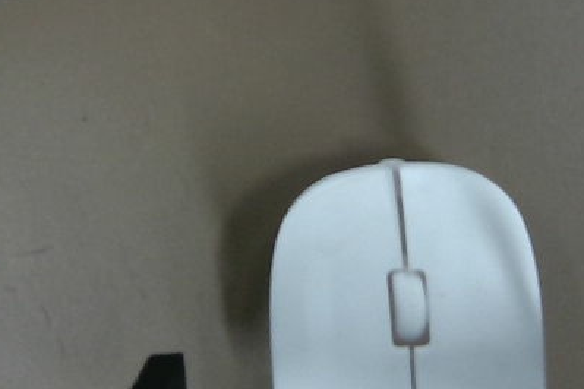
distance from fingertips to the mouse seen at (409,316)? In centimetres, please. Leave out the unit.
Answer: 2.9
